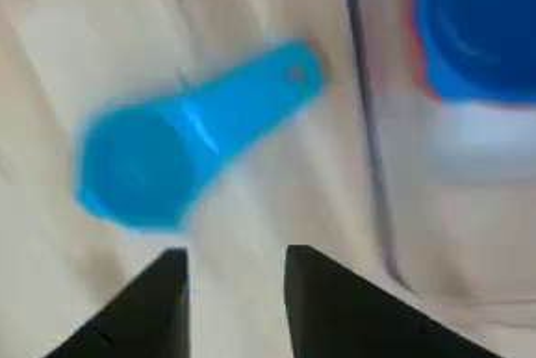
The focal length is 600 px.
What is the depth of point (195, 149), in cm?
29.8
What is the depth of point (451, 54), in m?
0.237
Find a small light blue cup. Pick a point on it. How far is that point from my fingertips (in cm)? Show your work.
Where the fingertips would meet: pixel (235, 274), depth ≈ 11.0 cm
Small light blue cup: pixel (175, 149), depth ≈ 31.1 cm
Ahead = object depth - fingertip depth = 31.1 - 11.0 = 20.1 cm
Right of the fingertips ≈ -1.2 cm
Down from the fingertips ≈ -3.0 cm
Straight-line distance = √(ahead² + right² + down²) = √(20.1² + (-1.2)² + (-3.0)²) = 20.4 cm
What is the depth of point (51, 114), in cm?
35.7
